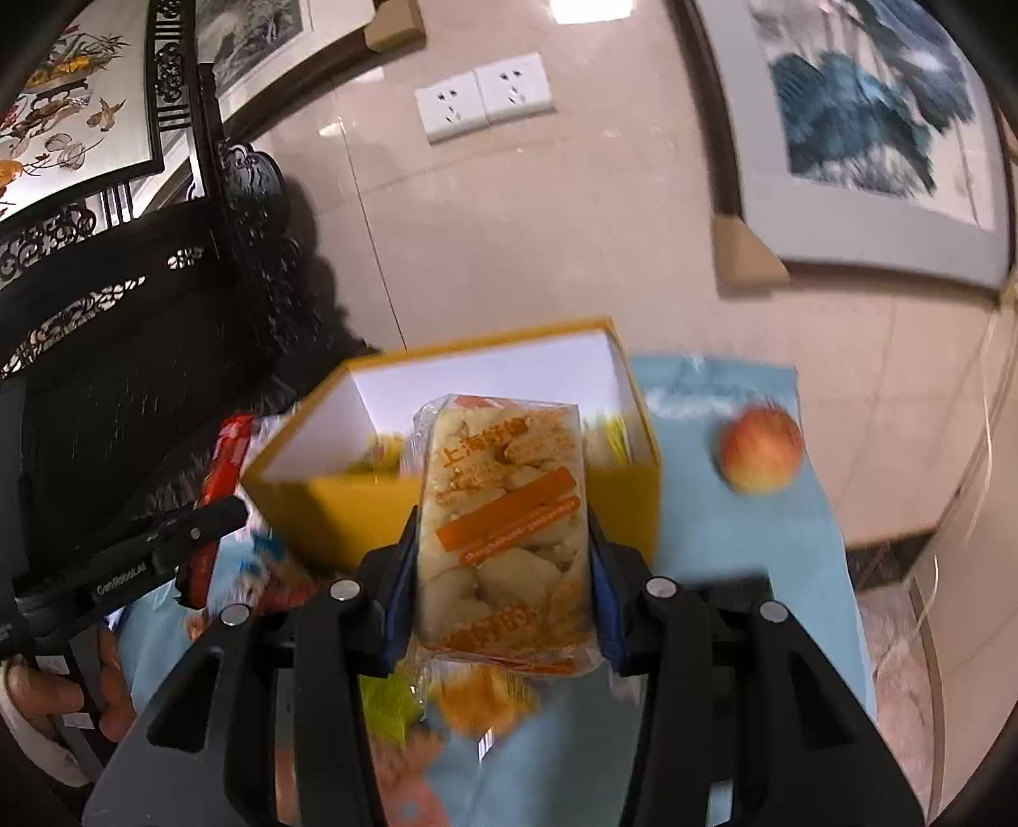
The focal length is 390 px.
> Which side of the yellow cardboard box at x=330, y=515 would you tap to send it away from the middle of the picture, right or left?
right
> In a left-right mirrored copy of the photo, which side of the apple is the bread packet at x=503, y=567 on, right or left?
right
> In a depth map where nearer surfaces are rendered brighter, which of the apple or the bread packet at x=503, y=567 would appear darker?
the apple
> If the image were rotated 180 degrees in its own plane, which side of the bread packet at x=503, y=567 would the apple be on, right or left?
left
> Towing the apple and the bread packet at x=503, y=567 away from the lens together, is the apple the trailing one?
no
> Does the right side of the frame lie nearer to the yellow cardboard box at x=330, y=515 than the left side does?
no
